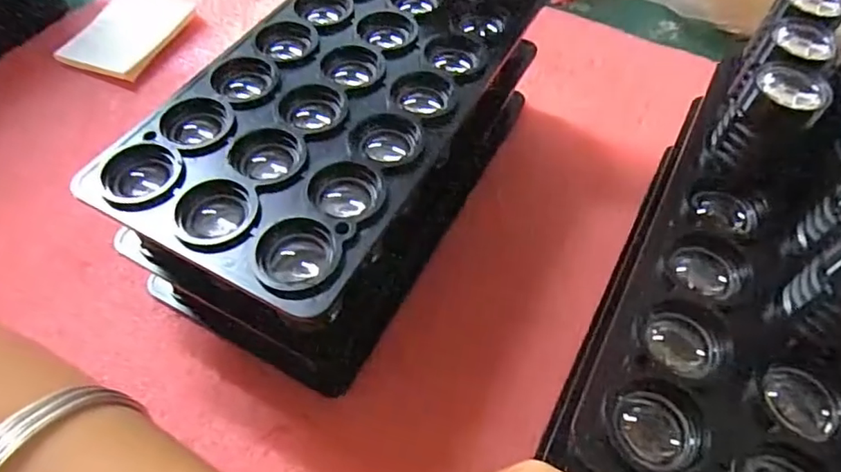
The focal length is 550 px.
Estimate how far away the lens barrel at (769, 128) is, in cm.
18.1
